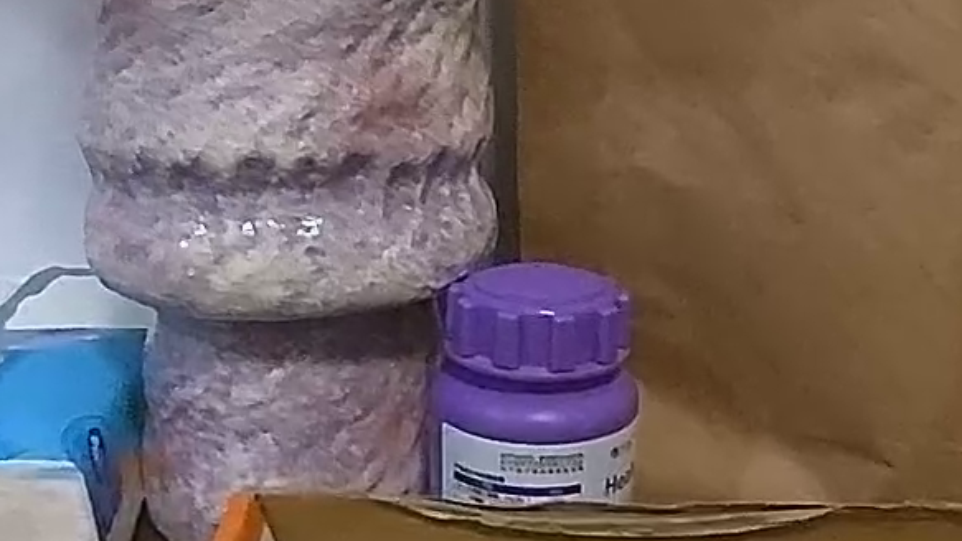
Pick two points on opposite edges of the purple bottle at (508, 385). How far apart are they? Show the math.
Real span ≈ 5.8 cm
Opposite edges: (434, 385), (636, 385)
Span in the image = 636 - 434 = 202 px
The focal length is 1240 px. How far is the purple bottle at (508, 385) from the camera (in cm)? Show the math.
Distance = focal length * real span / span in the image = 1240 * 5.8 / 202 = 35.6 cm
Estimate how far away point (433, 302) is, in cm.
37.1
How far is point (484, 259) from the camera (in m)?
0.377
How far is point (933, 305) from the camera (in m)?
0.372
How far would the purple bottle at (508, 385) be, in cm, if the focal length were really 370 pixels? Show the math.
Distance = focal length * real span / span in the image = 370 * 5.8 / 202 = 10.6 cm
